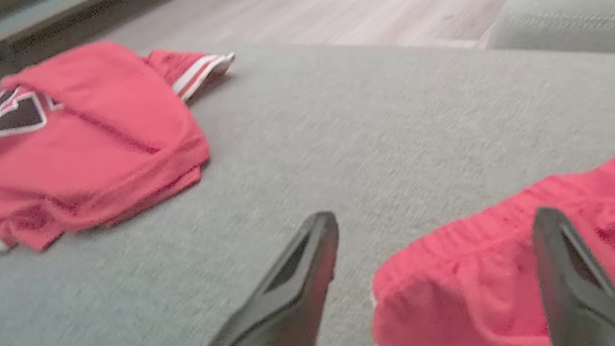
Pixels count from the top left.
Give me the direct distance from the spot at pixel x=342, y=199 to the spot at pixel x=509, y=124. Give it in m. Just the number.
0.106

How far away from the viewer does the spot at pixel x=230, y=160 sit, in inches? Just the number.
12.8

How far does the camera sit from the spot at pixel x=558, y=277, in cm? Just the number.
8.0

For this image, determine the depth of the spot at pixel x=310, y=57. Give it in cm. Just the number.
44.5

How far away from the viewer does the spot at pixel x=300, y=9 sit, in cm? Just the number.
176.5

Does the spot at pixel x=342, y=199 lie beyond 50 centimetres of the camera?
No

